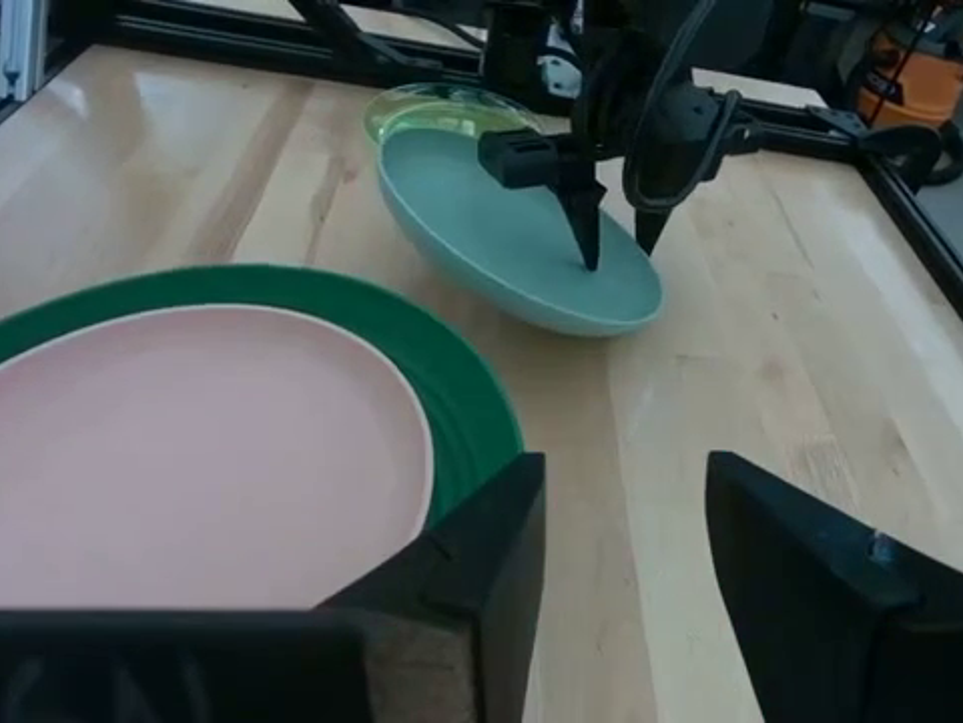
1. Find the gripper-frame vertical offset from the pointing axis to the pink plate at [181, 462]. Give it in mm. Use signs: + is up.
-76
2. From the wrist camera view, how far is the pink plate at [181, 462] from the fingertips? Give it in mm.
233
